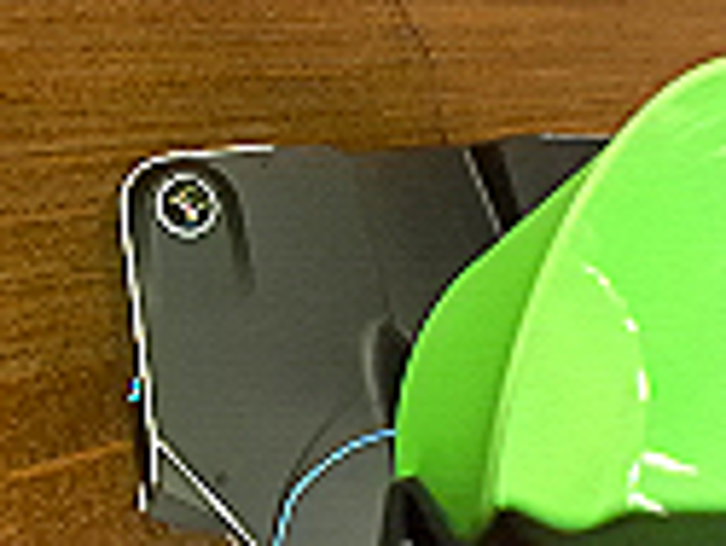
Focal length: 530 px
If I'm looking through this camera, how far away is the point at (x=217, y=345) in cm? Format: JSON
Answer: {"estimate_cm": 43.9}
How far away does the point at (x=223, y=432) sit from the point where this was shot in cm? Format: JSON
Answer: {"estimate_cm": 41.7}
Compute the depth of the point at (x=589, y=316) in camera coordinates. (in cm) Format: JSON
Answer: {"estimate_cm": 18.1}
